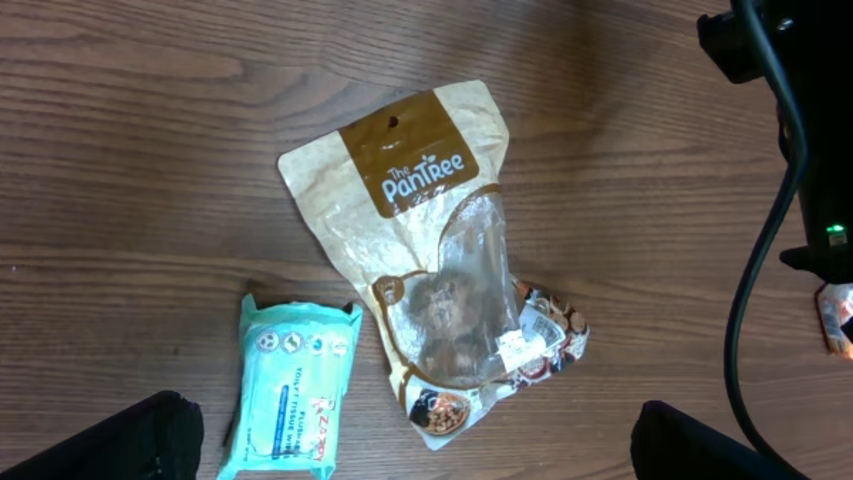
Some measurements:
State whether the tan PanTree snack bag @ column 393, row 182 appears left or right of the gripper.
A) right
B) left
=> B
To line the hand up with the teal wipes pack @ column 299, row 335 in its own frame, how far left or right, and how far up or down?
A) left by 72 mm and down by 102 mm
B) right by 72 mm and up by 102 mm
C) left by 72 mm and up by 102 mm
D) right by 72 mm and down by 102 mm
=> A
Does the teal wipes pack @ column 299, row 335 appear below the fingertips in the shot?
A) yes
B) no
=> B
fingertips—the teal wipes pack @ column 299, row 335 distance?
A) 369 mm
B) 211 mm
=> B
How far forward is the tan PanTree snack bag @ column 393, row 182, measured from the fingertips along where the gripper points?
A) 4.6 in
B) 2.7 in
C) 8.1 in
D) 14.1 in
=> C
